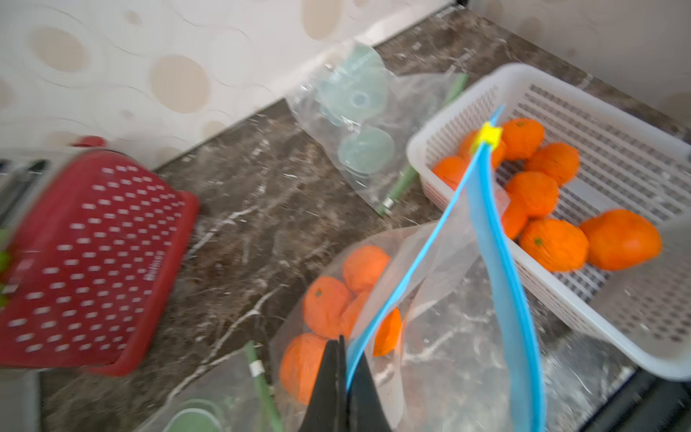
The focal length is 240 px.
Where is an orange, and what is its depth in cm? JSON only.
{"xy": [524, 132], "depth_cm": 38.2}
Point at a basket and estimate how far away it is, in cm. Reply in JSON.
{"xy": [622, 321], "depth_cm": 28.0}
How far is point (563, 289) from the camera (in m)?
0.249
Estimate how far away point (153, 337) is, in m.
0.375
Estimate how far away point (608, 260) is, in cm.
30.7
